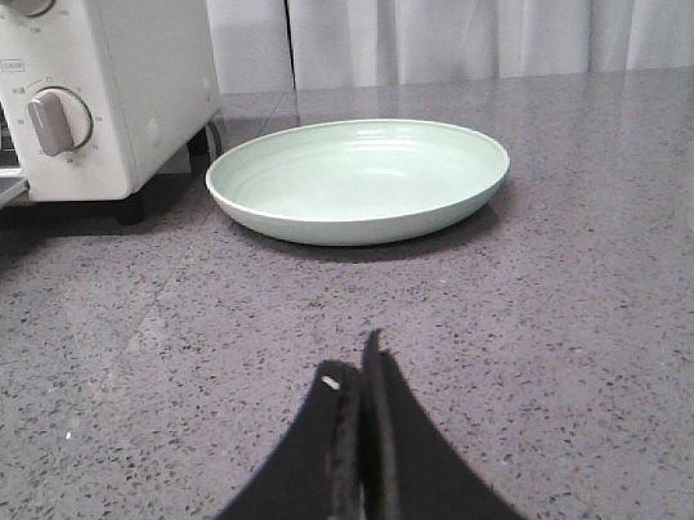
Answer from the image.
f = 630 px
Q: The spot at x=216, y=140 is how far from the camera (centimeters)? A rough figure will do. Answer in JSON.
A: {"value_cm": 57}
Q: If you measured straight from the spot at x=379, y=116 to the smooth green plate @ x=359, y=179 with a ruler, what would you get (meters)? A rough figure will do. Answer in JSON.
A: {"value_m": 0.19}
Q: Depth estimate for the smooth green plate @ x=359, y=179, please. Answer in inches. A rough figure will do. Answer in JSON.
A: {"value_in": 18}
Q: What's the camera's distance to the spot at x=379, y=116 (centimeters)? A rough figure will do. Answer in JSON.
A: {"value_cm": 62}
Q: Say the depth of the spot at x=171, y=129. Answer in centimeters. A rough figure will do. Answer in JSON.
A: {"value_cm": 44}
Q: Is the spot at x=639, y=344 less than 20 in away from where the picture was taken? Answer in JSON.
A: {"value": true}
